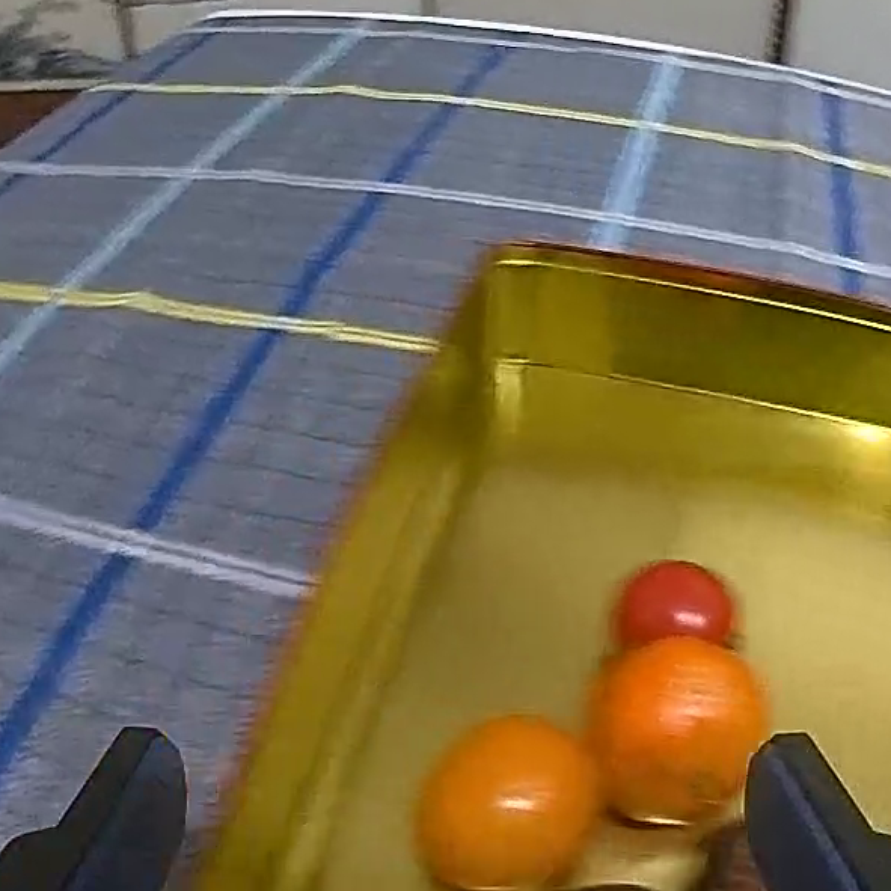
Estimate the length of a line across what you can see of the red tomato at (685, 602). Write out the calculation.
Real span ~ 2.9 cm
Edges: (613, 609), (733, 599)
Span in the image = sqrt((733 - 613)**2 + (609 - 599)**2) = 120 px
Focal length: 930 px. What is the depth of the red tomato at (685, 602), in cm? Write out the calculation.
Distance from the camera = focal length * real span / span in the image = 930 * 2.9 / 120 = 22.5 cm
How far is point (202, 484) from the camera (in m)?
0.28
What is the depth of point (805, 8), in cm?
77.0
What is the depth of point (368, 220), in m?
0.38
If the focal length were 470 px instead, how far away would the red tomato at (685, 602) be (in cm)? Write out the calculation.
Distance from the camera = focal length * real span / span in the image = 470 * 2.9 / 120 = 11.4 cm
